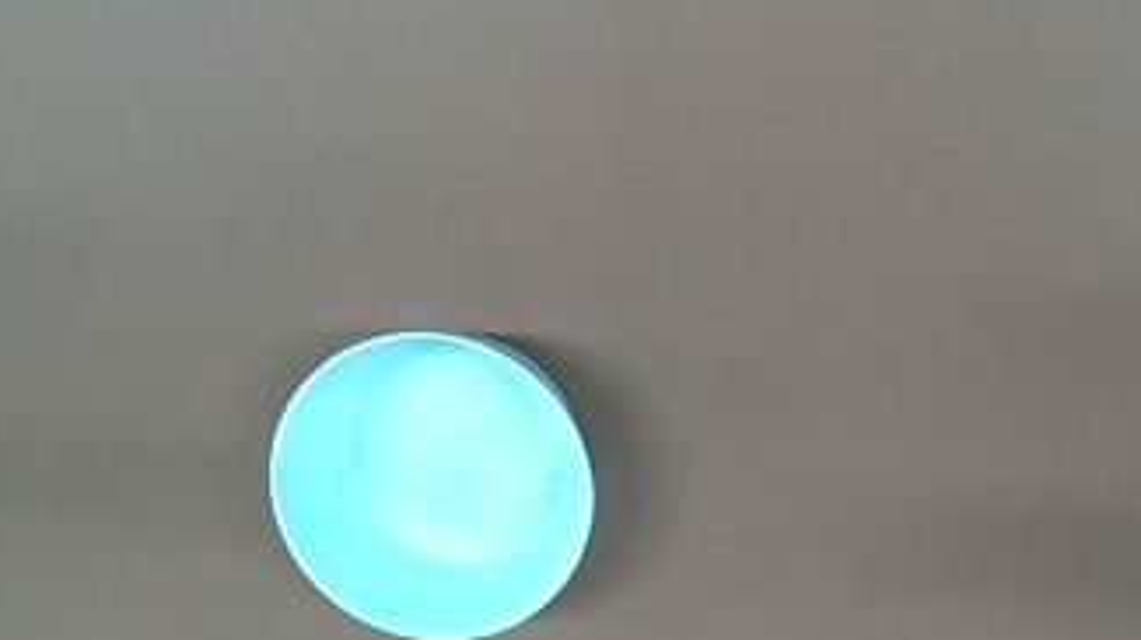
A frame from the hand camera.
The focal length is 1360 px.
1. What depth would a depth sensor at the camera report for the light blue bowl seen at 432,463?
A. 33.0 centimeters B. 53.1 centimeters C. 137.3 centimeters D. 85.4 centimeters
B
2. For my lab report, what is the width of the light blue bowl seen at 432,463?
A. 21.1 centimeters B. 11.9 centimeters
B
